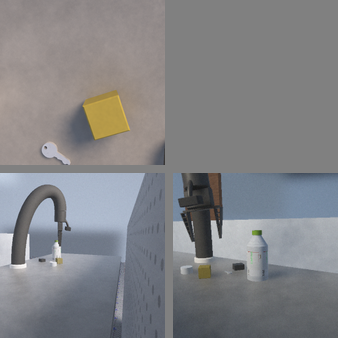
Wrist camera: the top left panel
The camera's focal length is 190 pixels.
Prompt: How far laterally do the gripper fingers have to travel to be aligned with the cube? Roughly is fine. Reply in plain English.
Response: I'd say 2 centimetres right.

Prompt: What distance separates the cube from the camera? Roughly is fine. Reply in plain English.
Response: Depth: 18 centimetres.

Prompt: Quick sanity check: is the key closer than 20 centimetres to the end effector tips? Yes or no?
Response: yes

